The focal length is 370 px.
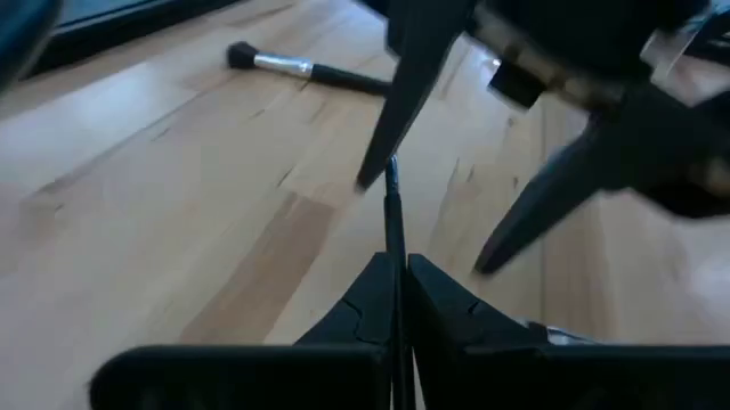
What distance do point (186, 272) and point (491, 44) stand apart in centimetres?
15.6

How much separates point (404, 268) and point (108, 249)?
0.13m

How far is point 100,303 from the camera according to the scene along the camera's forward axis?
13.7 centimetres

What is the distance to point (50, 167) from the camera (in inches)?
7.26

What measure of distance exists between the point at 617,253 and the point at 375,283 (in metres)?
0.17

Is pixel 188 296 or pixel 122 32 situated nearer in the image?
pixel 188 296

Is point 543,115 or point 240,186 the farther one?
point 543,115

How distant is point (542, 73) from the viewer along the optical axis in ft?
0.47

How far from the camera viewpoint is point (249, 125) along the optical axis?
0.23m

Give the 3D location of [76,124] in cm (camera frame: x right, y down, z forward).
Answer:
(-16.9, -4.9, 21.2)

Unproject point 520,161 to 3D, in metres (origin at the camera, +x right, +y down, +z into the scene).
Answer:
(0.102, -0.032, 0.245)

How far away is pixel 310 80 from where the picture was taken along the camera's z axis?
28.7cm

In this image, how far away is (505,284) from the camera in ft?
0.55

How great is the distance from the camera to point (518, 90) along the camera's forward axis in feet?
0.51

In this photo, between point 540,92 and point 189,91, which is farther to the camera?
point 189,91

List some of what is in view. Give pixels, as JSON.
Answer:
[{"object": "slim black brush", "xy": [392, 211]}]

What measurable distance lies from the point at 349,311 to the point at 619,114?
0.11m

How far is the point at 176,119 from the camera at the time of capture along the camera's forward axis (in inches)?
9.01
